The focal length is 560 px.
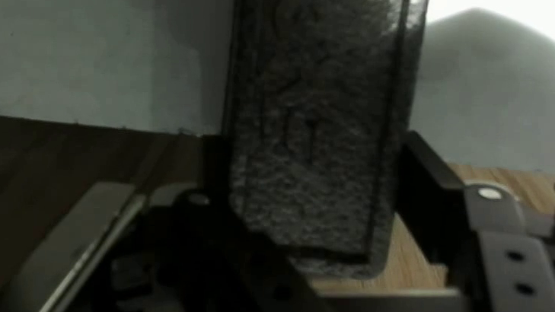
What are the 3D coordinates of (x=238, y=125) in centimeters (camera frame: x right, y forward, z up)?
(-1.1, 15.4, 0.9)

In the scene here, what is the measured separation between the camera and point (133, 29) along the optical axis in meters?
0.17

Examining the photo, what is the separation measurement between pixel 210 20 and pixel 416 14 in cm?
6.2

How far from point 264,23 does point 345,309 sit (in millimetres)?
82

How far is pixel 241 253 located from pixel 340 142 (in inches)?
2.62

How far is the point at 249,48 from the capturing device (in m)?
0.15

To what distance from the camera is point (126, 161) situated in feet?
1.67

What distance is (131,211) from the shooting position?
117mm

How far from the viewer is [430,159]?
5.99 inches

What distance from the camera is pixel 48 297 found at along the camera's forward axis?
0.09 meters

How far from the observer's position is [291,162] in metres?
0.16

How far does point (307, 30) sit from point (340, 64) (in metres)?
0.01

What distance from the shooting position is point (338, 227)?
16.2 centimetres

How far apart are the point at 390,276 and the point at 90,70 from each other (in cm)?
29.5

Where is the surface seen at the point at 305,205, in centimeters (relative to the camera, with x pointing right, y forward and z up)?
(0.8, 16.0, -1.4)

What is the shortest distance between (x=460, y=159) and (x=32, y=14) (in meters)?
0.14

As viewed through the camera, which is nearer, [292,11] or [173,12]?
[292,11]

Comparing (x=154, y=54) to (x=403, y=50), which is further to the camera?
(x=154, y=54)

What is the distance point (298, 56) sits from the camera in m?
0.15

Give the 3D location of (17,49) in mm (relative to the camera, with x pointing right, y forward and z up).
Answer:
(-85, 174, 35)

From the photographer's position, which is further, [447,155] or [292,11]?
[447,155]
